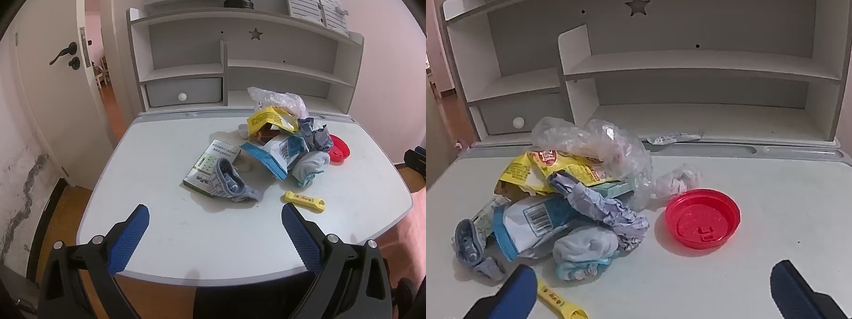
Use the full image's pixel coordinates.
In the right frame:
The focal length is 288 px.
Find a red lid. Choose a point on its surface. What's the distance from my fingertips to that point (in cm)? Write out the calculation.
Where the fingertips would meet: pixel (657, 266), depth ≈ 12.9 cm
Red lid: pixel (701, 223), depth ≈ 33.5 cm
Ahead = object depth - fingertip depth = 33.5 - 12.9 = 20.6 cm
Right of the fingertips ≈ 5.4 cm
Down from the fingertips ≈ 0.5 cm
Straight-line distance = √(ahead² + right² + down²) = √(20.6² + 5.4² + 0.5²) = 21.3 cm
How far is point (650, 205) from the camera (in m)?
0.379
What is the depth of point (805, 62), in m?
0.476
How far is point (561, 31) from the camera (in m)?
0.554
